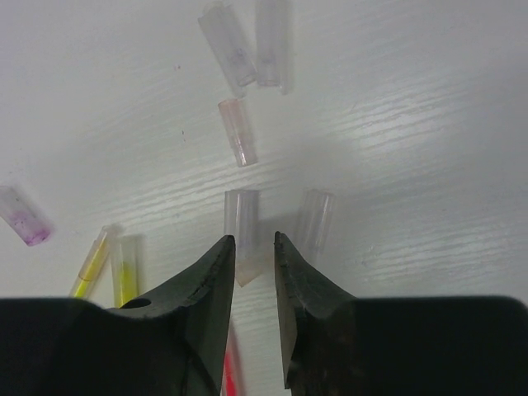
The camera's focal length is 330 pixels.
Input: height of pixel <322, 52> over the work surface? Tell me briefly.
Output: It's 0.0 cm up.
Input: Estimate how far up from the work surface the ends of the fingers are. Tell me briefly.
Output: The drop is 2.0 cm.
